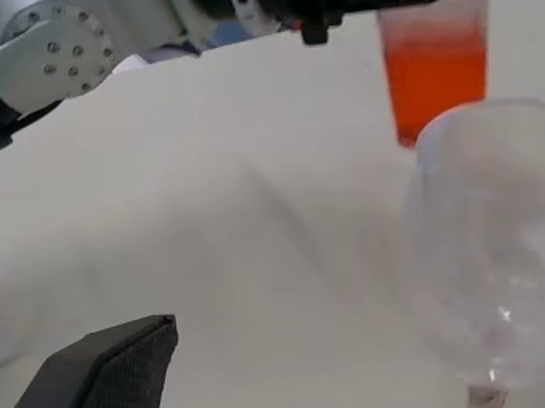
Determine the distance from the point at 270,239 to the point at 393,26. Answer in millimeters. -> roughly 174 millimeters
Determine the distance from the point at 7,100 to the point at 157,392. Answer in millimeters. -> roughly 289 millimeters
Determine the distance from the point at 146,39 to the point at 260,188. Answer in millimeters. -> roughly 180 millimeters
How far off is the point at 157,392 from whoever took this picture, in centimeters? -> roughly 9.4 centimeters
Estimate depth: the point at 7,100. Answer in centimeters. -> roughly 34.5 centimeters
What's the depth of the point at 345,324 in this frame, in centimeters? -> roughly 36.4 centimeters
